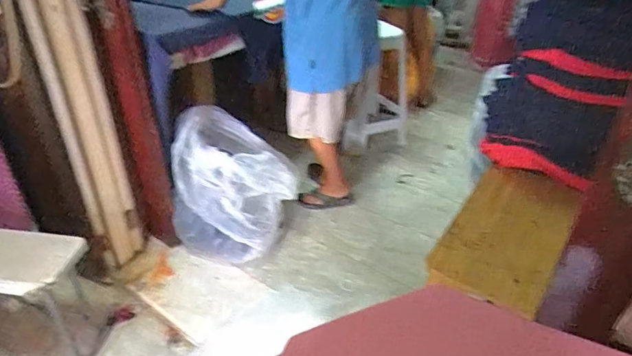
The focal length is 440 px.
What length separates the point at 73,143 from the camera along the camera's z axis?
1.312m

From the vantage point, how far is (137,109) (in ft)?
4.547

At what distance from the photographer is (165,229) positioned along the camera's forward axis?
5.445 ft

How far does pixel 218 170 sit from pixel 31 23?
644 millimetres

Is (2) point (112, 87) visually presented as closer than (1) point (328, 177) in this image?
Yes

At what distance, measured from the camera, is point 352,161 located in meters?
2.263

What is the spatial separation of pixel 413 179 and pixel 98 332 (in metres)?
1.462

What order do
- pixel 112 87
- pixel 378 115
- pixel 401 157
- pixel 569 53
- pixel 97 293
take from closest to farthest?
1. pixel 569 53
2. pixel 112 87
3. pixel 97 293
4. pixel 401 157
5. pixel 378 115

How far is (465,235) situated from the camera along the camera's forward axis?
3.410 feet

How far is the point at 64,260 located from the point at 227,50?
31.89 inches

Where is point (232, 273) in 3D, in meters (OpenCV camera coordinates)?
(-0.300, 0.345, 1.589)

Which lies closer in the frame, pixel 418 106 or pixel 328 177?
pixel 328 177

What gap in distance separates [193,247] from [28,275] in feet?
1.937

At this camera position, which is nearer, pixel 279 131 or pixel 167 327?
pixel 167 327

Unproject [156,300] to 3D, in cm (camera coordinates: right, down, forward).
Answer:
(-54.0, 41.6, 149.8)

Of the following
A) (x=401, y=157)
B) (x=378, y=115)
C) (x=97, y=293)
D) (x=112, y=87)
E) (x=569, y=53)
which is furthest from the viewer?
(x=378, y=115)

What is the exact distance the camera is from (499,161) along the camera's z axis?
1313 millimetres

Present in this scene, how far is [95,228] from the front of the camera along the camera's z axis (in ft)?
4.798

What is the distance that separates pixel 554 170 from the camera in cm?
122.9

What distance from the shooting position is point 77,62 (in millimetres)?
1244

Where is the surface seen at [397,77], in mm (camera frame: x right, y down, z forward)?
(406, -502, 2202)

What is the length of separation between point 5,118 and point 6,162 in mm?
153

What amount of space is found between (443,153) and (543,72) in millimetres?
1012
